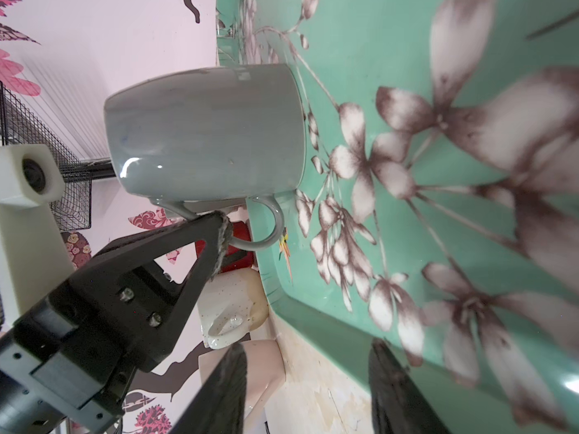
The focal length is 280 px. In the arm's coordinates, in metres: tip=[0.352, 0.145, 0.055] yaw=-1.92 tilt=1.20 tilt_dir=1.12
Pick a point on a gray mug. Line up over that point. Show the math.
Gray mug: pixel (205, 131)
Going straight down, the gripper lands at: (407, 323)
Error right in the picture ≈ -0.094 m
Error up in the picture ≈ 0.060 m
Picture right, in the arm's axes = (cos(yaw), sin(yaw)) = (cos(-1.92), sin(-1.92)) = (-0.342, -0.940)
Picture up, in the arm's axes = (-sin(yaw), cos(yaw)) = (0.940, -0.342)
Move = error right × picture right + error up × picture up = -0.094 × (-0.342, -0.940) + 0.060 × (0.940, -0.342) = (0.089, 0.068) m
Goal = tip + move = (0.352, 0.145) + (0.089, 0.068) = (0.441, 0.213) m
Length of the move = √(0.089² + 0.068²) = 0.112 m
Lined up before the move (within 0.02 m)? 0.112 ≥ 0.02, so no
